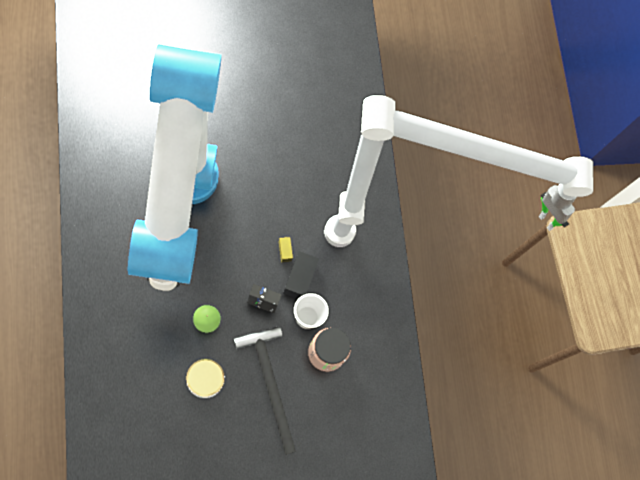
Relative to the camera, the box located at (264, 298) sits at a depth of 207 centimeters.
Of the two, the point at (600, 162) and the block located at (285, 249), the one nearest the camera is the block located at (285, 249).
From the camera's viewpoint, the closer of the point at (173, 175) and the can located at (205, 378) is the point at (173, 175).
Seen from the camera, the cup located at (310, 311) lies at a depth of 217 centimeters.
Of the two, the point at (79, 187) and the point at (131, 272), the farther is the point at (79, 187).
Between the point at (280, 425) and the point at (176, 231), the one closer to the camera is the point at (176, 231).
The z-distance from the camera to the point at (327, 52) is 238 centimeters.
